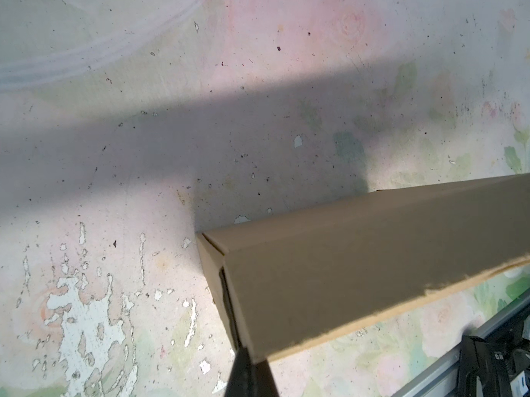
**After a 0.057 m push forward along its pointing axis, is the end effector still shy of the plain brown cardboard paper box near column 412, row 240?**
no

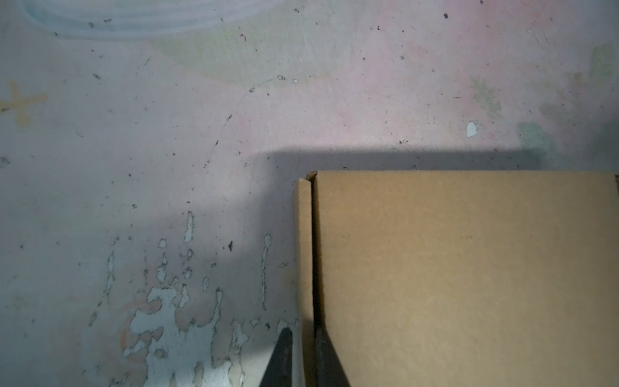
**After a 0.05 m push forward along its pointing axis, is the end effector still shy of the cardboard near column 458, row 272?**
no

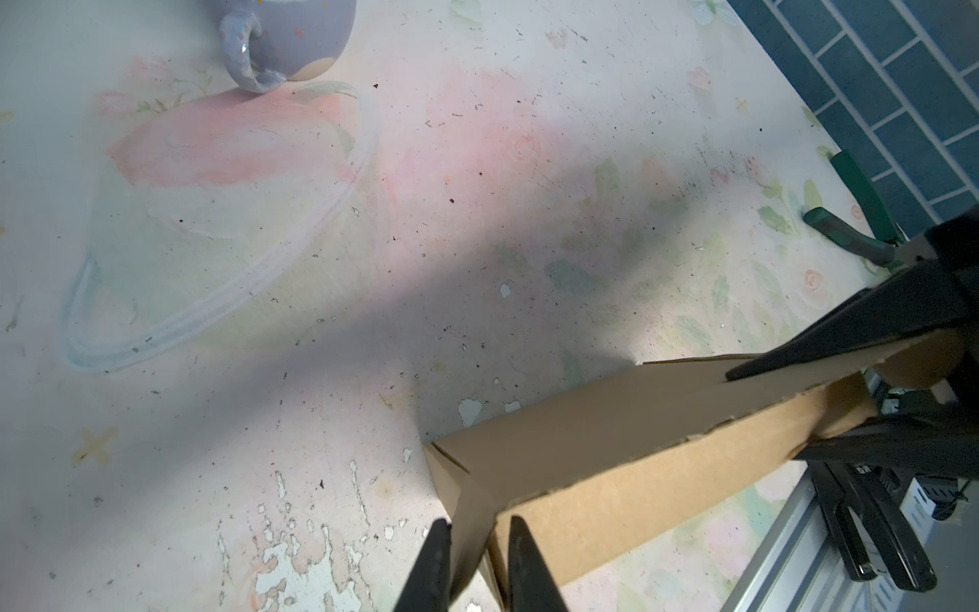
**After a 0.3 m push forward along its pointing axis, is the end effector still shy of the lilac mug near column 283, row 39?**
no

